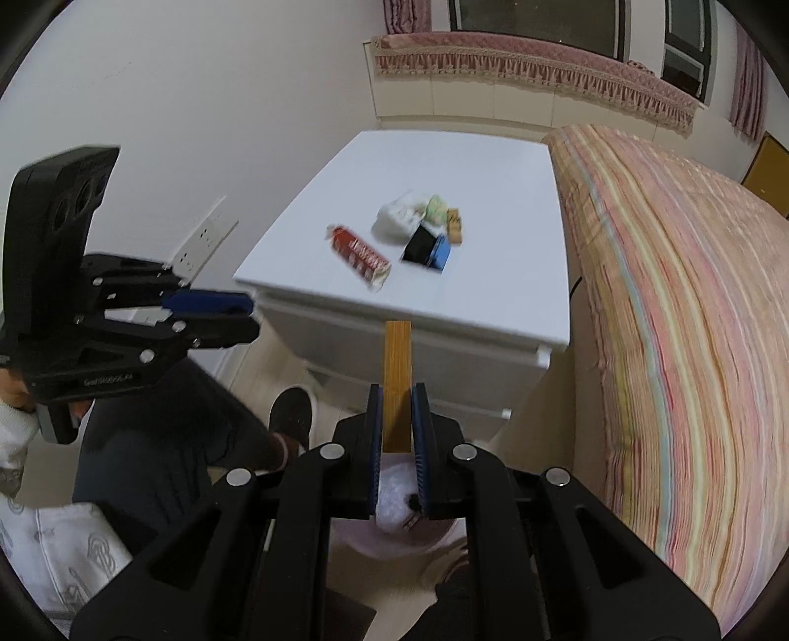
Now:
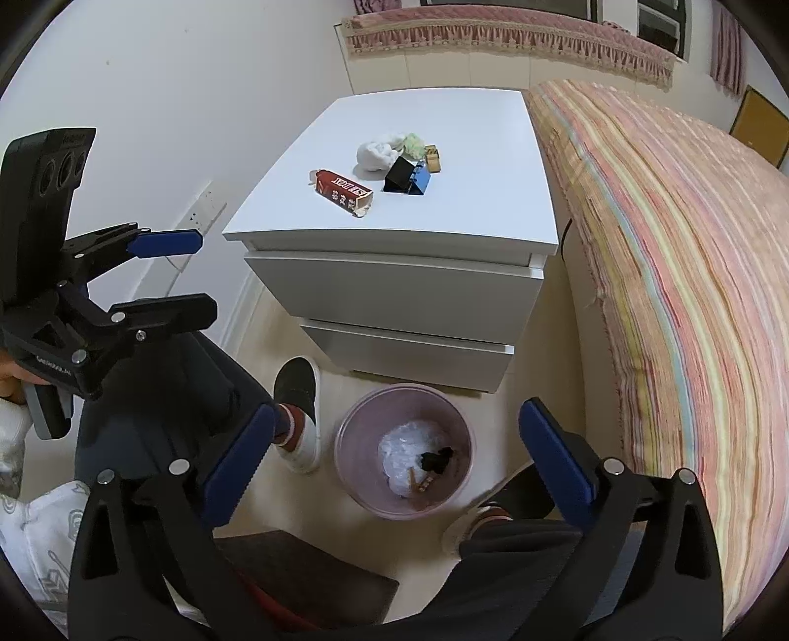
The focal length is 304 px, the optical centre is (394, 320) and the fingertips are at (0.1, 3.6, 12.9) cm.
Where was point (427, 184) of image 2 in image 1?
[447, 258]
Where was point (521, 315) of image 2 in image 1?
[522, 391]
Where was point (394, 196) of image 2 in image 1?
[412, 269]
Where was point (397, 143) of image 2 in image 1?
[420, 206]
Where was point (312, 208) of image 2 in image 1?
[327, 267]
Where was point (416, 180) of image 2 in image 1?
[436, 258]
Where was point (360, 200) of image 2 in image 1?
[377, 273]
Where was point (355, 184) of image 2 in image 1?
[374, 252]
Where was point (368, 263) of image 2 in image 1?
[379, 333]
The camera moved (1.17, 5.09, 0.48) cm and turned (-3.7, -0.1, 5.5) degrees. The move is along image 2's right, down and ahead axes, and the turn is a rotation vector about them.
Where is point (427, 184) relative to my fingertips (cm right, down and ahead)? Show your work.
Same point in image 1: (447, 258)
Lens distortion: too large to triangulate
Depth by eye ≈ 26.6 cm
Right of the camera ≈ 3.2 cm
Down from the camera ≈ -13.0 cm
Offset = (right, down, depth) − fingertips = (3.2, -13.0, 26.6) − (0.1, 3.6, 12.9) = (3.1, -16.6, 13.7) cm
Between the fingers? no
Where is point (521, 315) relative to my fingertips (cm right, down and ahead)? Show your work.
Same point in image 1: (522, 391)
Lens distortion: too large to triangulate
Depth by eye ≈ 31.3 cm
Right of the camera ≈ 13.9 cm
Down from the camera ≈ -0.6 cm
Offset = (right, down, depth) − fingertips = (13.9, -0.6, 31.3) − (0.1, 3.6, 12.9) = (13.8, -4.2, 18.4) cm
Between the fingers? no
